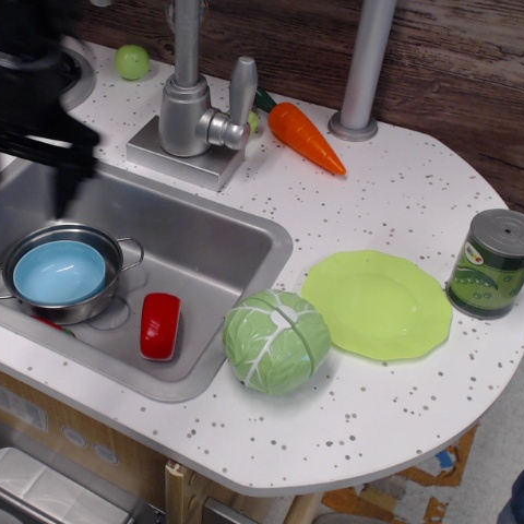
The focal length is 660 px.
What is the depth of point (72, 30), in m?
0.383
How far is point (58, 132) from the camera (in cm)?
40.5
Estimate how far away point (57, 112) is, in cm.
41.9
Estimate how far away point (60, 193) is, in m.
0.428
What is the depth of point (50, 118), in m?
0.414
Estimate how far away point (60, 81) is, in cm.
41.6
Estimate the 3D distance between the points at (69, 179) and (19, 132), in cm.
4.1
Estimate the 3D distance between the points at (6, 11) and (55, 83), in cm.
6.1
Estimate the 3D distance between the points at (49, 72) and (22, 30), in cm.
3.8
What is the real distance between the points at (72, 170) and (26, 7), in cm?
10.1
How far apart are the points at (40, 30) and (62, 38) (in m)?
0.016
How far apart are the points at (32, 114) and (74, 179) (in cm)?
4.8
